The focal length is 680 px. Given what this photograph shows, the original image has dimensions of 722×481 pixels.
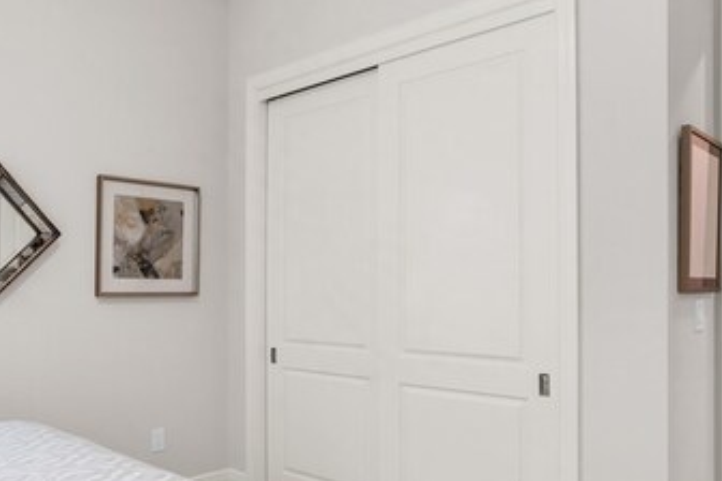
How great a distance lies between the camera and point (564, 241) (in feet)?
8.50

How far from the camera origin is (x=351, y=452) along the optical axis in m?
3.31

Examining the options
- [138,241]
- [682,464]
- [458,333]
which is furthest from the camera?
[138,241]

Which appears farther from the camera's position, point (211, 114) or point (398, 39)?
point (211, 114)

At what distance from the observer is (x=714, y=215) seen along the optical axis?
2758mm

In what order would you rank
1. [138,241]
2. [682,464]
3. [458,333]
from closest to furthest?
[682,464] < [458,333] < [138,241]

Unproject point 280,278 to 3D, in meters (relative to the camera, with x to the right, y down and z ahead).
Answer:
(-0.45, 0.21, 3.68)

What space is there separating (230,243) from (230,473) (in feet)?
4.34

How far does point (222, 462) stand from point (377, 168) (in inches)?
75.2

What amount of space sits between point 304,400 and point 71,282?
4.36 feet

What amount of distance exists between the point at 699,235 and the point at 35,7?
117 inches

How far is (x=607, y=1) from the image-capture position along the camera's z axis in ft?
8.40

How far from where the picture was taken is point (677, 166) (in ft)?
8.07

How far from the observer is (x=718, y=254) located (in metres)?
2.82

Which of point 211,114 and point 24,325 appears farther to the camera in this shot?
point 211,114

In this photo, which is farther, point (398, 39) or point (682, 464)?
point (398, 39)

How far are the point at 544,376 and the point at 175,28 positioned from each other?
2614mm

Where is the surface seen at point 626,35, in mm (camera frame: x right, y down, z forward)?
(915, -710, 2511)

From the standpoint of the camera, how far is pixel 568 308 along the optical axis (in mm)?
2557

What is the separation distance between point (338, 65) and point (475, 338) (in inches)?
59.3

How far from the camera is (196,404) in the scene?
3.66 metres

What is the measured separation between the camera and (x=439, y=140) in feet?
9.92

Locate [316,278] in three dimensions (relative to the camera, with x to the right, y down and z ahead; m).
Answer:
(-0.24, 0.20, 3.50)
